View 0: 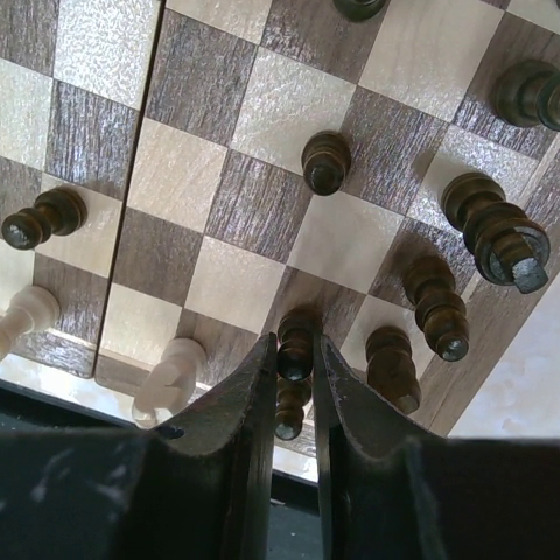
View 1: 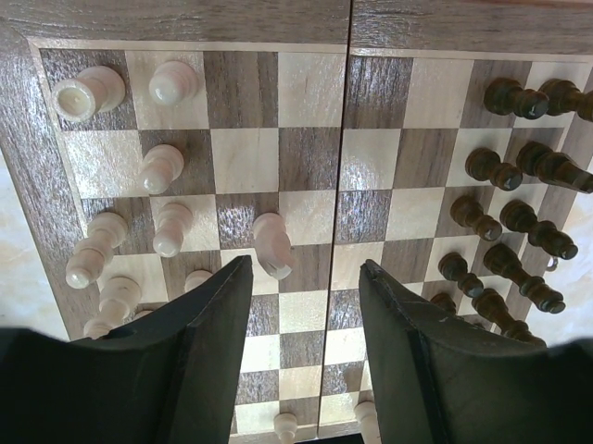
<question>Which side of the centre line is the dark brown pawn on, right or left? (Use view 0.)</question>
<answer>left</answer>
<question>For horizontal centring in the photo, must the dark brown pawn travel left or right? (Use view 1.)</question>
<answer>left</answer>
